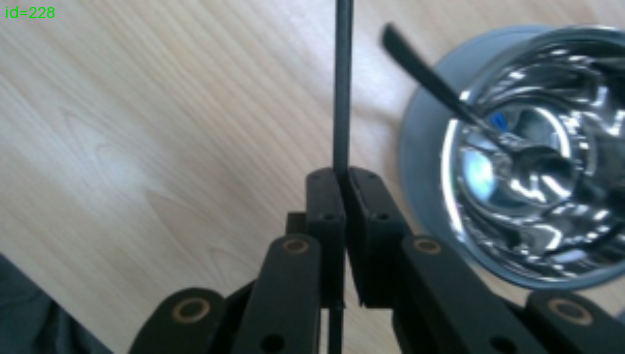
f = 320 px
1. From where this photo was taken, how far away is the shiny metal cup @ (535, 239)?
Around 200 mm.
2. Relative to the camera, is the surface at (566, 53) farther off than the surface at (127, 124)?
No.
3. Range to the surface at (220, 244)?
Around 214 mm.
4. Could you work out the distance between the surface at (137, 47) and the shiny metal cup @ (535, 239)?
Around 276 mm.
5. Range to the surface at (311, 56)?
Around 201 mm.
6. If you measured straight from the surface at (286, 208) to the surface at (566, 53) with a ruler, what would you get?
Around 178 mm.
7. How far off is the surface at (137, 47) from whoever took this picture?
Around 197 mm.
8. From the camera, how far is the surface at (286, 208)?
Around 212 mm.
